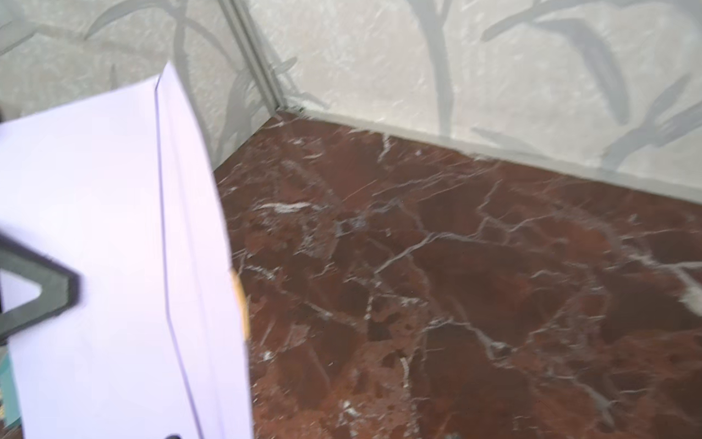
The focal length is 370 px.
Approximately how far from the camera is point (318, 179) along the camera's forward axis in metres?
0.589

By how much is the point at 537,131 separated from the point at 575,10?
13.5 centimetres

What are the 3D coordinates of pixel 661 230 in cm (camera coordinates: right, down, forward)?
(29.1, 1.1, 38.9)

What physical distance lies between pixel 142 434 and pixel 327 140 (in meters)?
0.537

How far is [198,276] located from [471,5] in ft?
1.409

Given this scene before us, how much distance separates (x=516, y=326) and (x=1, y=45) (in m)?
0.712

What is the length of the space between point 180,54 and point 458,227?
21.65 inches

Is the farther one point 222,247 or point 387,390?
point 387,390

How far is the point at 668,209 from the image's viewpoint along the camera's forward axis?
401 mm

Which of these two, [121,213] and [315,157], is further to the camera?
[315,157]

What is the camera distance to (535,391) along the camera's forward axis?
0.323 metres

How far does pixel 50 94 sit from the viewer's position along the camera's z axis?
0.519 metres

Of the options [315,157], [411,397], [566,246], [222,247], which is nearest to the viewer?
[222,247]

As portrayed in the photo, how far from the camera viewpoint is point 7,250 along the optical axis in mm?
166

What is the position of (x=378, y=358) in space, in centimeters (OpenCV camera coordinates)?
(2.6, 13.2, 37.4)

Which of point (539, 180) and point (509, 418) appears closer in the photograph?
point (509, 418)

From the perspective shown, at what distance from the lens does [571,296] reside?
0.368 metres

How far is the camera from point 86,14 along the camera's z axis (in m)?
0.528

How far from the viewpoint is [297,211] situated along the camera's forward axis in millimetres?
553

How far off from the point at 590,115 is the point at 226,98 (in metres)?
0.602

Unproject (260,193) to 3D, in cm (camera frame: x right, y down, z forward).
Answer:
(-15.5, -4.0, 61.1)

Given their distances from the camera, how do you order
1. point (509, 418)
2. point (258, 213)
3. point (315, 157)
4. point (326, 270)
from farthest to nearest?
point (315, 157), point (258, 213), point (326, 270), point (509, 418)

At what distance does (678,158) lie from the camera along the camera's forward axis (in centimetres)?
42.4
